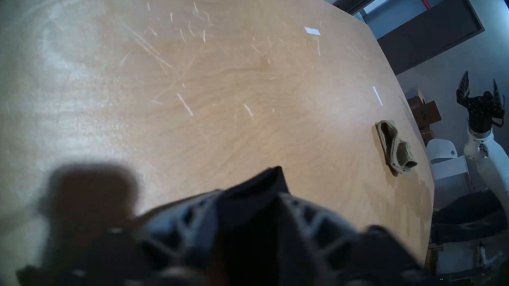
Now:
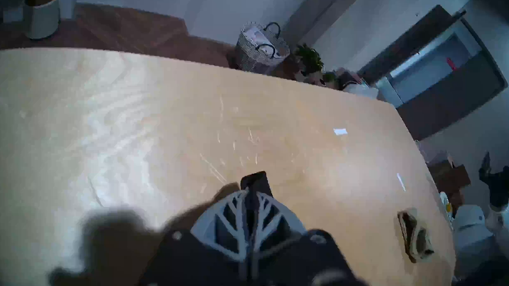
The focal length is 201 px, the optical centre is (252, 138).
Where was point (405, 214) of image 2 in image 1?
[383, 123]
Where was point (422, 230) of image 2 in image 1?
[402, 143]
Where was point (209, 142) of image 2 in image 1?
[135, 9]
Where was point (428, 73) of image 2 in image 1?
[402, 11]
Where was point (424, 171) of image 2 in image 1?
[398, 93]
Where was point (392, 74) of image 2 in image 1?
[366, 10]
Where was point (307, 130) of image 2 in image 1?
[272, 19]
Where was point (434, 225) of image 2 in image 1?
[412, 144]
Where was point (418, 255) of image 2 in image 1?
[400, 167]
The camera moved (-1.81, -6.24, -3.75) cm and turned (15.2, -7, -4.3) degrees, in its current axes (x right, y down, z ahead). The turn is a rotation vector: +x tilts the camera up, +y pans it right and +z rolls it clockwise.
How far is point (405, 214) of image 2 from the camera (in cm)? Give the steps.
In image 1: (383, 123)
Lens distortion: too large to triangulate
Estimated depth ≈ 33.1 cm
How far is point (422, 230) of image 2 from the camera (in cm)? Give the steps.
In image 1: (402, 143)
Lens distortion: too large to triangulate
Estimated depth ≈ 33.6 cm
